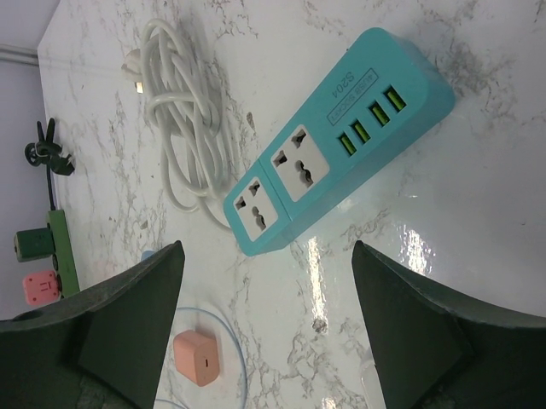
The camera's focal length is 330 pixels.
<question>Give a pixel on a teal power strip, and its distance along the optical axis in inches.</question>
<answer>341,141, 6.8in</answer>
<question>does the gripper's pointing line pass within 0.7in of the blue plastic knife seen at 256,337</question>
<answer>I'd need a view that shows the blue plastic knife, and this one doesn't.</answer>
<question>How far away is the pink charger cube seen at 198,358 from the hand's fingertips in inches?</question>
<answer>That's about 8.8in.</answer>
